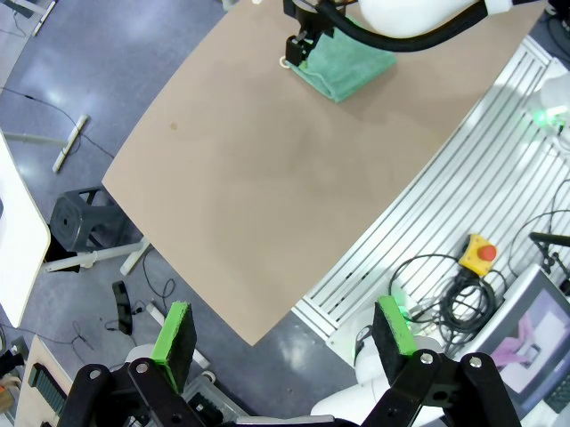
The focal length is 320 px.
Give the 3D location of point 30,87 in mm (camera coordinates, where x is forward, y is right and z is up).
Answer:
(2060, -2260, 1177)

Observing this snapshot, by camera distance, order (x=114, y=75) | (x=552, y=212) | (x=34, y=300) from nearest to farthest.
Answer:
1. (x=552, y=212)
2. (x=114, y=75)
3. (x=34, y=300)

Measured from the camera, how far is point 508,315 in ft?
2.105

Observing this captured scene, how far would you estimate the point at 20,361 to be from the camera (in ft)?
6.705

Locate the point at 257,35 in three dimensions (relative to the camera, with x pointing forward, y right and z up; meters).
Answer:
(0.675, -0.062, 0.435)

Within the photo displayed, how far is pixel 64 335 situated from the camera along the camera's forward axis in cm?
203.9

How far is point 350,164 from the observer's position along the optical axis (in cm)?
64.6

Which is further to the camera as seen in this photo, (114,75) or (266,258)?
(114,75)

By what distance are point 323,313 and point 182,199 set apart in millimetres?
457

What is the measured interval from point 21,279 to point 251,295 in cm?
97.0

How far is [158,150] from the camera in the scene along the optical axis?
2.452 feet

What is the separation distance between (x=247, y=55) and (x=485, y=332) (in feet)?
2.902

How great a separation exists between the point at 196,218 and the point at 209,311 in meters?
1.142

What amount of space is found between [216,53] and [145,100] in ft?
4.233

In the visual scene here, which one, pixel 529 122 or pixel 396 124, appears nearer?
pixel 396 124

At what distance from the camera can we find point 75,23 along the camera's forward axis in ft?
6.297

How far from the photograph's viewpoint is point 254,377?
169.0 centimetres

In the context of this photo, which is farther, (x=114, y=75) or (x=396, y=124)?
(x=114, y=75)

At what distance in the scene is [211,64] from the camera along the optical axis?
27.77 inches

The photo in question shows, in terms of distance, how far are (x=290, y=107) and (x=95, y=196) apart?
5.497 feet

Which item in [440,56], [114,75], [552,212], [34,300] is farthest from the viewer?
[34,300]

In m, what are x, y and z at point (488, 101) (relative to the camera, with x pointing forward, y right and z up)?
(0.686, 0.532, 0.307)

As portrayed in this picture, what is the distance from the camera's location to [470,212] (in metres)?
0.716
